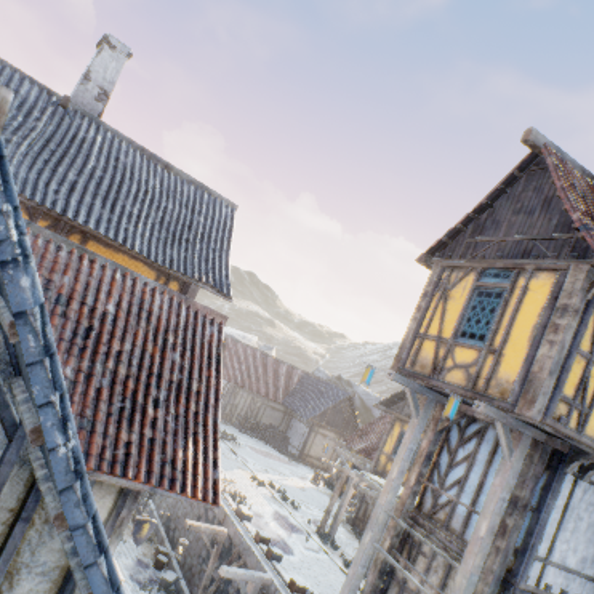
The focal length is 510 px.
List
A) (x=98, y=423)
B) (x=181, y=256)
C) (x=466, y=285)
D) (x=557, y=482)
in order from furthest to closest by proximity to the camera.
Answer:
(x=181, y=256) → (x=466, y=285) → (x=557, y=482) → (x=98, y=423)

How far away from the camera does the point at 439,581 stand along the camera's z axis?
12.0 meters

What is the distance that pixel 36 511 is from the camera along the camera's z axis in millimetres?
2723

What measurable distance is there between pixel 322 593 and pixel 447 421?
7.53 m

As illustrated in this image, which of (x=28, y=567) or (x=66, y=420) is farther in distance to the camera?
(x=28, y=567)

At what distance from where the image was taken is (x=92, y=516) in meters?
2.16

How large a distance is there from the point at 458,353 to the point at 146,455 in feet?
23.2

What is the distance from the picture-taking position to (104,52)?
1385 centimetres

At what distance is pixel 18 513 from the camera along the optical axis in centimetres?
265

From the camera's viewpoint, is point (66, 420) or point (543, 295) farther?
point (543, 295)

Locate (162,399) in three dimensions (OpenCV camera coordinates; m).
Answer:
(-2.44, 1.82, 8.94)

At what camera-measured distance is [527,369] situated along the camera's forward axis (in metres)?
10.2

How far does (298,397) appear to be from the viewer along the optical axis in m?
40.6

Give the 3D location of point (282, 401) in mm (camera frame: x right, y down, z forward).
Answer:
(-1436, 8156, 40867)

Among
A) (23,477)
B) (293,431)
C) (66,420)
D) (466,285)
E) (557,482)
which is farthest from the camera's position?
(293,431)

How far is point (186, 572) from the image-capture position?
63.2ft

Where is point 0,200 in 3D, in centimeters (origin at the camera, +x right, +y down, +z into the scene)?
(-105, -34, 168)

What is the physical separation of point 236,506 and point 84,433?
1392 centimetres

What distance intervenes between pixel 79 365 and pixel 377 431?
28147 mm

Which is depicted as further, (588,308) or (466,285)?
(466,285)

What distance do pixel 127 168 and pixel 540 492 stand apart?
1248cm

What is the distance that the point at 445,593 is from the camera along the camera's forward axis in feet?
38.7

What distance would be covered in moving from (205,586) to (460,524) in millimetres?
9487
